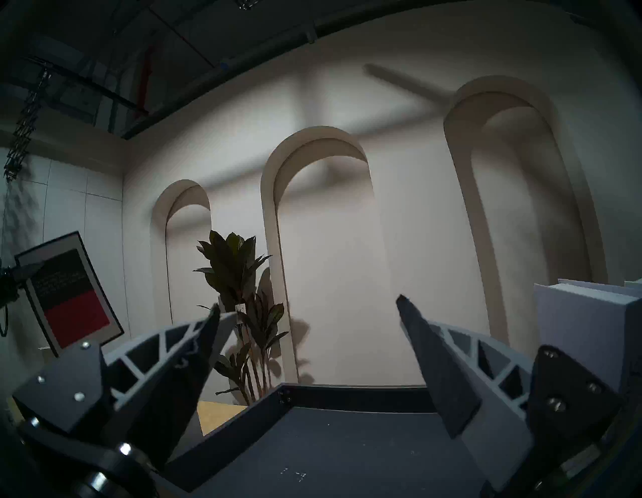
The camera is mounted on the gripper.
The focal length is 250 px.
### I'd like the distance from the camera to the point at 270,336.
A. 5.52 meters
B. 2.47 meters
C. 1.66 meters
D. 3.69 meters
C

### distance camera the point at 262,16
A. 2.83 meters
B. 1.93 meters
C. 6.05 meters
D. 4.14 meters
A

### Could you estimate how far the point at 430,49 is from the camera?
A. 0.89 meters
B. 2.32 meters
C. 3.74 meters
D. 1.44 meters
D

### Which has the lower depth value, the point at 417,86 or the point at 343,144?
A. the point at 417,86
B. the point at 343,144
A

### I need to know if the point at 354,263 is closer than 0.71 meters to the camera.
A. No
B. Yes
A

### Please report the distance between the lens and the point at 281,290.
A. 3.30 meters
B. 1.80 meters
C. 0.53 meters
D. 0.98 meters
B

